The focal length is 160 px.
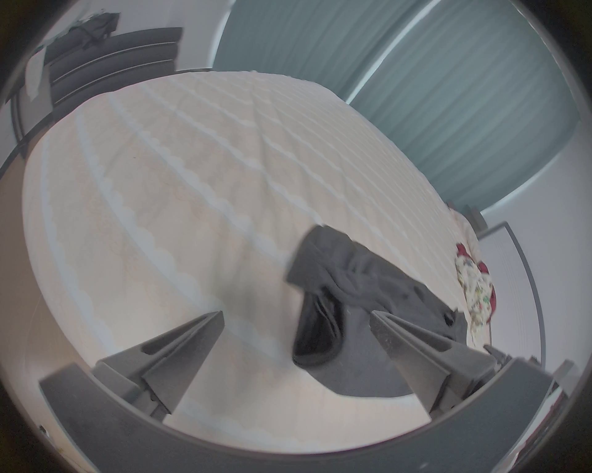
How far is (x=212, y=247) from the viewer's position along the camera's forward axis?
132 millimetres

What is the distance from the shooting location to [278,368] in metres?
0.109

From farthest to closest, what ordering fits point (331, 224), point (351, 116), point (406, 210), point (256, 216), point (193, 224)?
point (351, 116) → point (406, 210) → point (331, 224) → point (256, 216) → point (193, 224)

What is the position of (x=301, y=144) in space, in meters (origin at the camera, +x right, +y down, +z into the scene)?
(0.010, -0.178, 0.283)

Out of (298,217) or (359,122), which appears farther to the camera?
(359,122)

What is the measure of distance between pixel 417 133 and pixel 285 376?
5.587ft

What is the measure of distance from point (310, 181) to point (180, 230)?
0.187m

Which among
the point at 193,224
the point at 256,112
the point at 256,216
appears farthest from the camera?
the point at 256,112

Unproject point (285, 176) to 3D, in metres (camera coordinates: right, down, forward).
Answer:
(-0.014, -0.085, 0.218)

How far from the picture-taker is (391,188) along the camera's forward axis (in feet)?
1.338

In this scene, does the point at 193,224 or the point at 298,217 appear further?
the point at 298,217

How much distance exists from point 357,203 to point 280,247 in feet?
0.597

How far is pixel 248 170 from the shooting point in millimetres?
192

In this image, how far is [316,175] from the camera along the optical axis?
0.254m

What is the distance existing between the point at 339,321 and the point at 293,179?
0.186m

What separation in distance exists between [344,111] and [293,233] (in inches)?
33.17

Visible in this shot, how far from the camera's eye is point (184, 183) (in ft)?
0.472

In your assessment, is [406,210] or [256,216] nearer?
[256,216]

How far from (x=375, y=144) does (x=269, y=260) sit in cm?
71.3

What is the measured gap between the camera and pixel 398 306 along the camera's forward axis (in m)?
0.189

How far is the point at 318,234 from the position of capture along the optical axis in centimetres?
18.0

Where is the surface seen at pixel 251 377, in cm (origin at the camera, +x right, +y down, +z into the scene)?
(-3.4, 11.0, 9.7)

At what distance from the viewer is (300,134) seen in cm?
30.4
